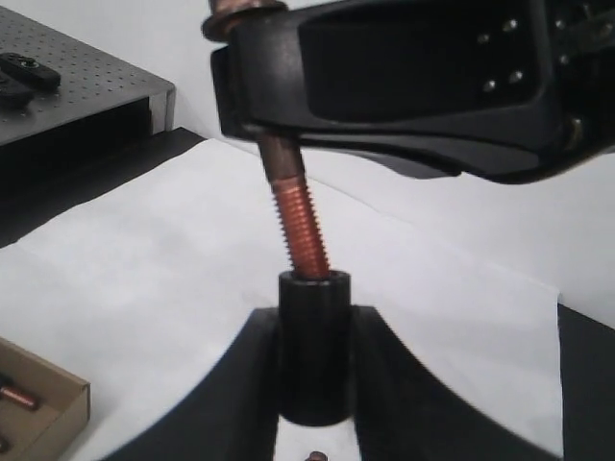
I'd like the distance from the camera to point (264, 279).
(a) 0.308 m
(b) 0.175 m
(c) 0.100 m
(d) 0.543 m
d
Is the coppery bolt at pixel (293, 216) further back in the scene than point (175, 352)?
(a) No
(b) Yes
a
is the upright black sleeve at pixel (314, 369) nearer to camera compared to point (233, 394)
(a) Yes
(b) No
b
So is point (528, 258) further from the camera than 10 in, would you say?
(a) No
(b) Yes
b
